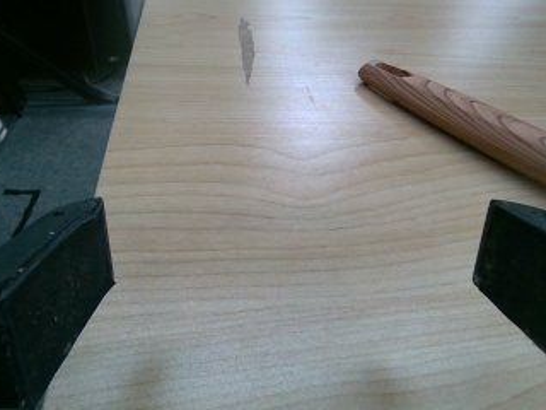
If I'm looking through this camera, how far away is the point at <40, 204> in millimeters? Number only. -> 963
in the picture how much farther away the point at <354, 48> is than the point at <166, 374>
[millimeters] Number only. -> 145
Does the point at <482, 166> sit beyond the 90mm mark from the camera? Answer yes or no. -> yes
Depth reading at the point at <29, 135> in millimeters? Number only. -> 1140
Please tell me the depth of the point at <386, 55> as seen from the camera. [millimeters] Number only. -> 250
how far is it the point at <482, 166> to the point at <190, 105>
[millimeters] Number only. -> 150
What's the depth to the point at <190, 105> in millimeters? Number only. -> 199
